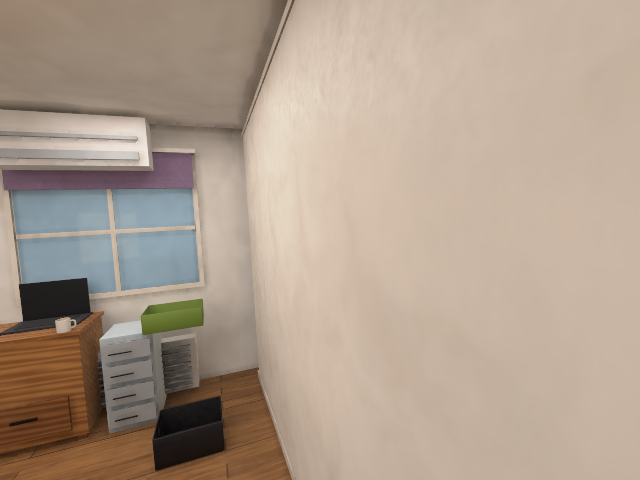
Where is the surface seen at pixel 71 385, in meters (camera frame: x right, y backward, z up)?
(-1.918, -2.331, -1.123)

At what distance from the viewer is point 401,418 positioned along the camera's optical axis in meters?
0.699

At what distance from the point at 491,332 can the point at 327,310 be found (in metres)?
0.704

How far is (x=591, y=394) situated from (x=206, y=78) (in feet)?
8.040

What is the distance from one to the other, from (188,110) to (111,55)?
2.947ft

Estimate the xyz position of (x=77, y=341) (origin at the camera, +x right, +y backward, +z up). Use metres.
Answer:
(-1.873, -2.333, -0.784)

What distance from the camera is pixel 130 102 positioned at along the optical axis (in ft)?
7.978

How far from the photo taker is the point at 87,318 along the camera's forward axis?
263.1cm

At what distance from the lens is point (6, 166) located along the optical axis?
2.387m

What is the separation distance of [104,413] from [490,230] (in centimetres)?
351.8

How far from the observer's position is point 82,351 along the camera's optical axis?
2.380 metres

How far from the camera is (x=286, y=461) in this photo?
2037 mm

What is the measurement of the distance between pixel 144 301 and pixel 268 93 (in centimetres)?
239.7

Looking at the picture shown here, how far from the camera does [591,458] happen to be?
0.340 meters

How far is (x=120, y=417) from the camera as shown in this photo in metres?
2.433

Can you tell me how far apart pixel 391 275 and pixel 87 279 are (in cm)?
317.4

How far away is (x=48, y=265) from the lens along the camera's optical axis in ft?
8.914

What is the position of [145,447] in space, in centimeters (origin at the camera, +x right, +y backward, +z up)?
(-130.5, -225.9, -155.2)

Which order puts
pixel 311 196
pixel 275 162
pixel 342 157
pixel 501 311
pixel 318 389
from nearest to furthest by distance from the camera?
pixel 501 311 → pixel 342 157 → pixel 311 196 → pixel 318 389 → pixel 275 162

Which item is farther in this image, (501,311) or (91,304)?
(91,304)

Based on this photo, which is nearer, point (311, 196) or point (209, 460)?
point (311, 196)

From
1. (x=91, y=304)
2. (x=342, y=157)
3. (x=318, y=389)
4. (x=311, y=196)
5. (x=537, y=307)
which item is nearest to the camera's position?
(x=537, y=307)

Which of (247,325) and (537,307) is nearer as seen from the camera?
(537,307)
